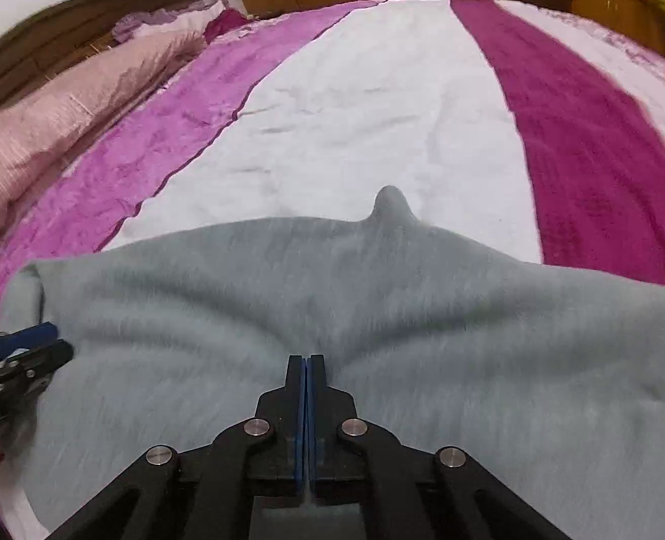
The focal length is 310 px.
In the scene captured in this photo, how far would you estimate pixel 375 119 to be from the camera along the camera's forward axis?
0.21 meters

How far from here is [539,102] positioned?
0.19 metres

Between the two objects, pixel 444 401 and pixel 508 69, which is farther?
pixel 508 69

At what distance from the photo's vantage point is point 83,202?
0.28 metres

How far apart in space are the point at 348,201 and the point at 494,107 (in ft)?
0.50

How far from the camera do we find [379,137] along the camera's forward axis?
195 millimetres

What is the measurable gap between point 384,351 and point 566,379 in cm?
6.3

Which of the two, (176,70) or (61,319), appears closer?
(61,319)

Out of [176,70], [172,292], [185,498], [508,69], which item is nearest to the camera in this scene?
[185,498]

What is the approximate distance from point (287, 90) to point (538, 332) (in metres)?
0.34

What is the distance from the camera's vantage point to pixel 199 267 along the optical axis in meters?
0.12

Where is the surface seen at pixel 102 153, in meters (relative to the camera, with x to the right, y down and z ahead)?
(-0.382, -0.205, 0.396)

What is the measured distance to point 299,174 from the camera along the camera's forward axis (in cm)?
18.8

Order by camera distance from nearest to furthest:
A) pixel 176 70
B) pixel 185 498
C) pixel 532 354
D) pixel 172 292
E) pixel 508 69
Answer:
pixel 185 498 < pixel 532 354 < pixel 172 292 < pixel 508 69 < pixel 176 70

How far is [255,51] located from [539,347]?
0.70m

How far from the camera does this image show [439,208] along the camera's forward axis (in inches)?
5.66

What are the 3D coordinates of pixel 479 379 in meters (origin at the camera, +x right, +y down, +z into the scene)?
(0.046, 0.033, 0.085)

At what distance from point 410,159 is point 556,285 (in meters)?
0.12

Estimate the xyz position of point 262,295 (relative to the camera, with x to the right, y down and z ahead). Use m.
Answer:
(-0.027, 0.010, 0.119)

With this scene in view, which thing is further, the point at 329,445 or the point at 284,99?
the point at 284,99

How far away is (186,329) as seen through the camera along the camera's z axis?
0.12 metres

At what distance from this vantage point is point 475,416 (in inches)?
3.12

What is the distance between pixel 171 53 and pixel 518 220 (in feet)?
2.96
